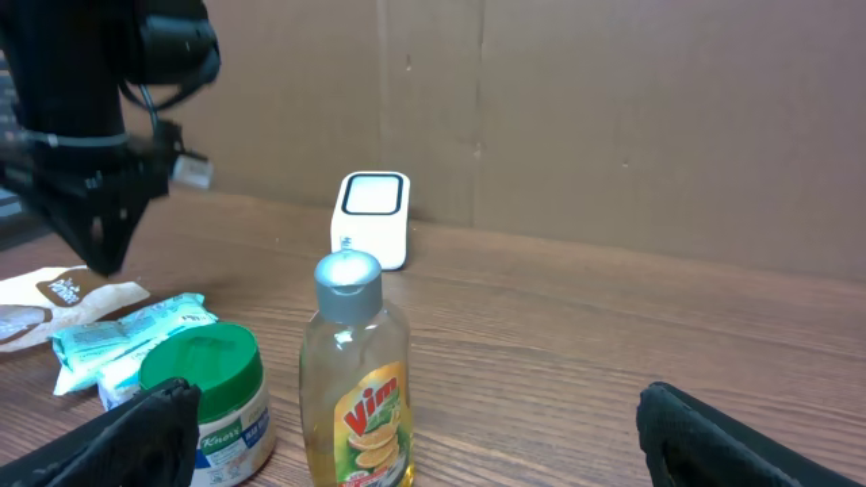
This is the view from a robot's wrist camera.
Find a bottle and give the pixel. (359, 379)
